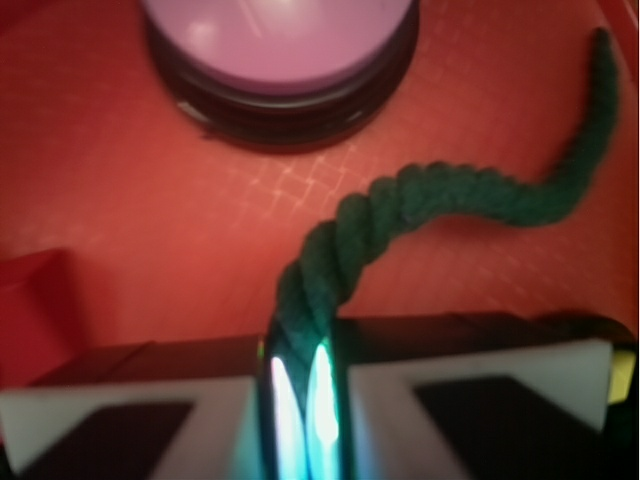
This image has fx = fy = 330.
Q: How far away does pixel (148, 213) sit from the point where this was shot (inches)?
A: ~4.3 in
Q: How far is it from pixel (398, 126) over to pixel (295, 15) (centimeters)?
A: ~5.2 cm
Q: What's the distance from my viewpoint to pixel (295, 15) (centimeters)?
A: ~7.5 cm
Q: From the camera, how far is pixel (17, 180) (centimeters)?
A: ~10.7 cm
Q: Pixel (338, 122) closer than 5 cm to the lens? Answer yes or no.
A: No
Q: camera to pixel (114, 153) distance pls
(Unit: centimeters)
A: ~10.8 cm
